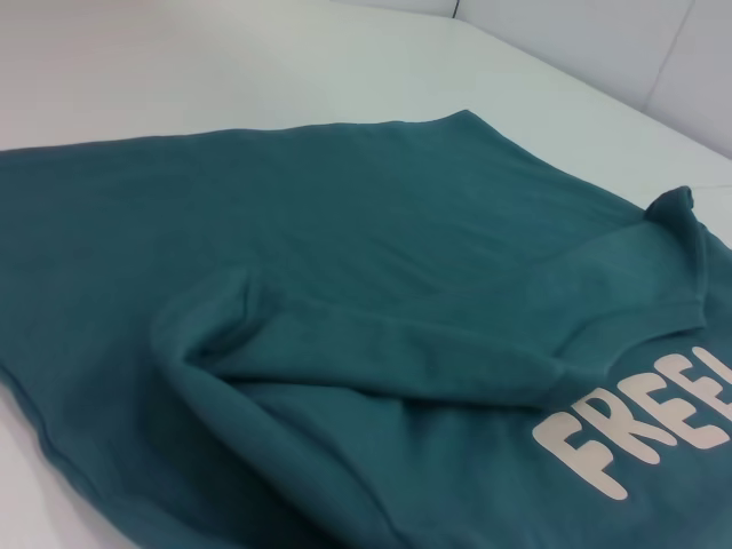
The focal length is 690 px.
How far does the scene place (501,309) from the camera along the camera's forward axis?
41.0cm

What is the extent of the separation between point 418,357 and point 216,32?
541 mm

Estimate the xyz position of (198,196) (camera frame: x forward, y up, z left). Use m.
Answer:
(0.435, 0.052, 0.100)

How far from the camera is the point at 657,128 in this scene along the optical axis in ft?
2.965

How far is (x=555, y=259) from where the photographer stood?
1.552ft

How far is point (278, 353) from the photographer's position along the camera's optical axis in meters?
0.318

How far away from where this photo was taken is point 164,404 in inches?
11.08

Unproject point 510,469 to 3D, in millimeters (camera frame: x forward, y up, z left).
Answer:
(301, -82, -65)

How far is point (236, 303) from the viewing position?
343mm

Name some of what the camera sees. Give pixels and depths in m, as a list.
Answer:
- shirt (343, 296): 0.380 m

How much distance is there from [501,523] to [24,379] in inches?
7.69

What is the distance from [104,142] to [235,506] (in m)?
0.304

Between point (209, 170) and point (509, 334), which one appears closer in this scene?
point (509, 334)

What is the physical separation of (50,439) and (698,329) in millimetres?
381

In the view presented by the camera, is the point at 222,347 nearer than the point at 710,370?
Yes

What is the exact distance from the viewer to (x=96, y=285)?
1.100 ft

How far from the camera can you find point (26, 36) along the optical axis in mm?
600

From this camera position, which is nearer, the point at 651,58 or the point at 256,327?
the point at 256,327
